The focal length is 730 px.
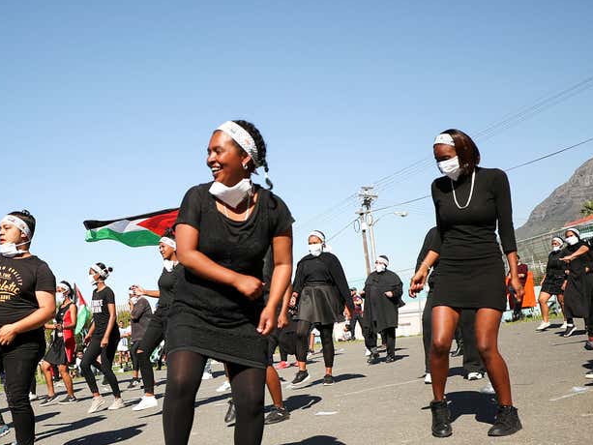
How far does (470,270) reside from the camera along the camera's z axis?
219 inches

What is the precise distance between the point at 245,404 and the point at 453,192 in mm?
2634

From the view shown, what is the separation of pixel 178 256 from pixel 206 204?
33 cm

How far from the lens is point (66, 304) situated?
13.8 meters

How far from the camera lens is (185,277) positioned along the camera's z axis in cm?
407

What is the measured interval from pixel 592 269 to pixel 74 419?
859cm

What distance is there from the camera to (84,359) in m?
12.1

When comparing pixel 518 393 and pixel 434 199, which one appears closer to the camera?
pixel 434 199

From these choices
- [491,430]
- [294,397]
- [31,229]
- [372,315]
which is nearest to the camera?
[491,430]

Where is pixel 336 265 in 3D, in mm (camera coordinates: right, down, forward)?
(504, 627, 10528)

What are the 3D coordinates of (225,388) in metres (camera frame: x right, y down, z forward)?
(-1.17, 2.71, 11.67)

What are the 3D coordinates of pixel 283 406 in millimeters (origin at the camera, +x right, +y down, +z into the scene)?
(-160, 2022, 7933)

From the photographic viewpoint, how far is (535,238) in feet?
152

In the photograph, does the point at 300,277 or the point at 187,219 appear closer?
the point at 187,219

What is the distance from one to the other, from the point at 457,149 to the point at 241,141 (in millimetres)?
2078

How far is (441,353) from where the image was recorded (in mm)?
5380

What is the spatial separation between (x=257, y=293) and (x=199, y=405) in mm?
6042

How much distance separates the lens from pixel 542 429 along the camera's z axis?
17.4 ft

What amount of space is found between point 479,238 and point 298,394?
4.74m

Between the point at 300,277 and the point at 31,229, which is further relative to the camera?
the point at 300,277

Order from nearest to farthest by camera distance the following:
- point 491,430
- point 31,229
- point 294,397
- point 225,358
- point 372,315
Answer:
point 225,358 < point 491,430 < point 31,229 < point 294,397 < point 372,315

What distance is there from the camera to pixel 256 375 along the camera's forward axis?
3963mm

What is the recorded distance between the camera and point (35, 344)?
20.0ft
